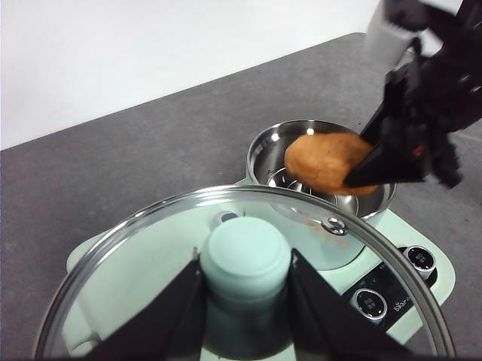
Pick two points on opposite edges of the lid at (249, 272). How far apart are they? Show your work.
Real size: about 15.1 cm
Edge pixels: (69, 272), (416, 272)
Apparent size = 416 - 69 = 347 px
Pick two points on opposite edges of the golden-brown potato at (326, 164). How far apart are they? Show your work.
Real size: about 7.4 cm
Edge pixels: (285, 164), (357, 164)
Apparent size = 357 - 285 = 72 px
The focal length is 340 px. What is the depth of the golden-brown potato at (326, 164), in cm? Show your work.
Distance = focal length * real size / apparent size = 340 * 7.4 / 72 = 34.9 cm
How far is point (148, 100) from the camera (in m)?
0.68
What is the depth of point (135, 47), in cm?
59.7
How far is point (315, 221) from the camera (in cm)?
18.0
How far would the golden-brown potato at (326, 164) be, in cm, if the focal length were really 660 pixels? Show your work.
Distance = focal length * real size / apparent size = 660 * 7.4 / 72 = 67.8 cm
